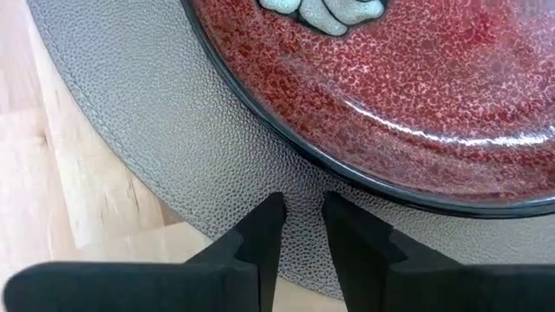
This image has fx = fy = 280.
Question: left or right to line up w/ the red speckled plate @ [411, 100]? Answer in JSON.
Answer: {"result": "right"}

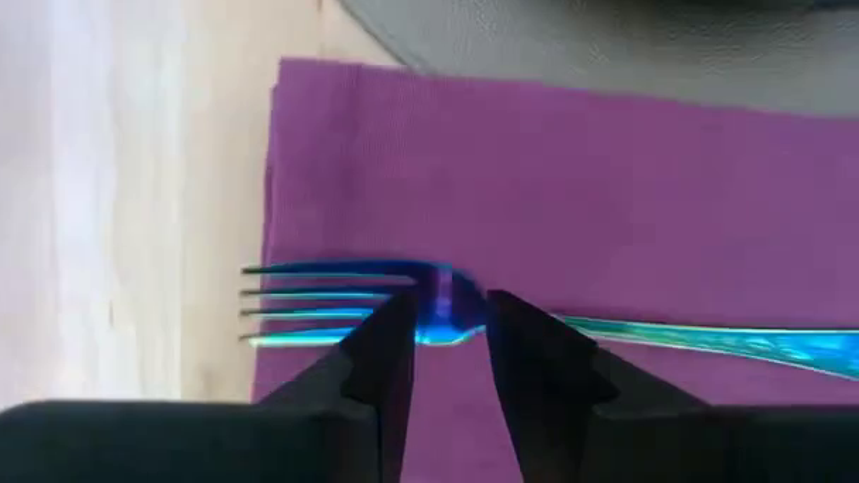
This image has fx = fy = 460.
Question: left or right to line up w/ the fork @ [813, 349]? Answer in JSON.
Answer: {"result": "right"}

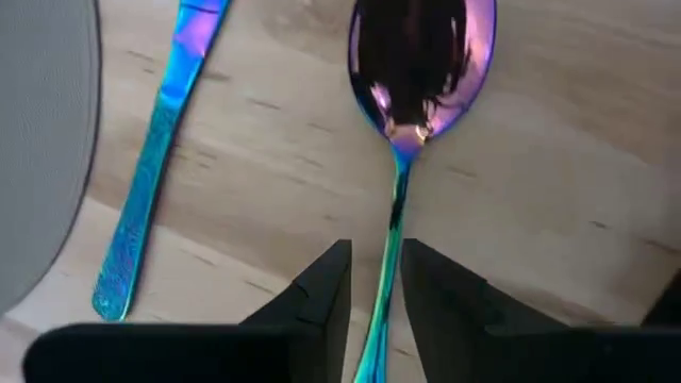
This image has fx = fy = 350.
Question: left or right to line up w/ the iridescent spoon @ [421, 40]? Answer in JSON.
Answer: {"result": "right"}

